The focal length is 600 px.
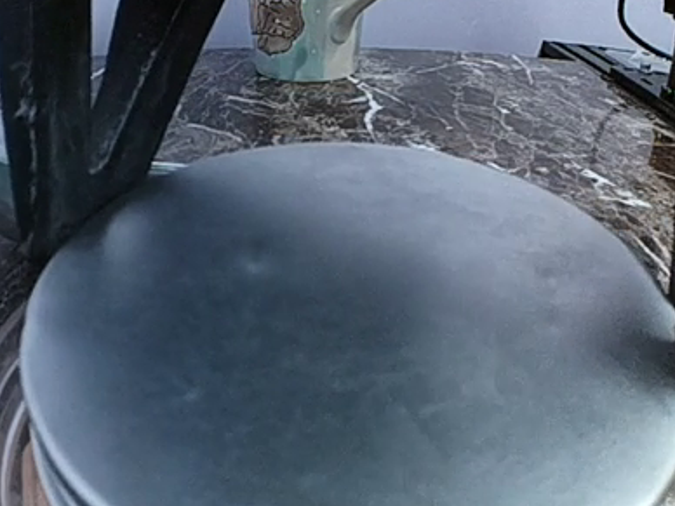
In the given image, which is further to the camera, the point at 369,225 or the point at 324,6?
the point at 324,6

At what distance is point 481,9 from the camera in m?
0.564

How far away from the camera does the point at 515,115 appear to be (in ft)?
1.189

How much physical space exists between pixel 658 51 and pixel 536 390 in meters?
0.653

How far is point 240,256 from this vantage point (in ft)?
0.240

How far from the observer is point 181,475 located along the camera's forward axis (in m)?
0.046

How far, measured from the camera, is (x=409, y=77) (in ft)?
1.376

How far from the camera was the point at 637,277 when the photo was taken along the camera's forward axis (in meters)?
0.074

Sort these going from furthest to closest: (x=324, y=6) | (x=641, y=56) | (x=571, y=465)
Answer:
(x=641, y=56) → (x=324, y=6) → (x=571, y=465)

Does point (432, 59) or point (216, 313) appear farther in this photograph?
point (432, 59)

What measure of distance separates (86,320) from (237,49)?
454 mm

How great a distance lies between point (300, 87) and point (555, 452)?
363 mm

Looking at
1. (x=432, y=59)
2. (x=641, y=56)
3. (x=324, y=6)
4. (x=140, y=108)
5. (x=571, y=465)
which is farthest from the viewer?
(x=641, y=56)

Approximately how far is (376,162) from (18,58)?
56 millimetres

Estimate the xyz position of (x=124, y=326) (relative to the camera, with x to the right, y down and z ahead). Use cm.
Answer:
(-2.3, 0.8, 6.2)

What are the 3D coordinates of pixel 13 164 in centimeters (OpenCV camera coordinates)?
(-4.2, -1.2, 7.0)

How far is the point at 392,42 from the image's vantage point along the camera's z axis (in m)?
0.575

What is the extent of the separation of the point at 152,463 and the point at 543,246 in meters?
0.057

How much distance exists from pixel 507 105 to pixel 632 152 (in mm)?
92

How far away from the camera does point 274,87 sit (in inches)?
15.23

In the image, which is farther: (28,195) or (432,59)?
(432,59)

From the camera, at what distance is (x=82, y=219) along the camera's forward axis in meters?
0.080

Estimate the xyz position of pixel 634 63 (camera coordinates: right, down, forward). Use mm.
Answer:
(284, -177, 503)
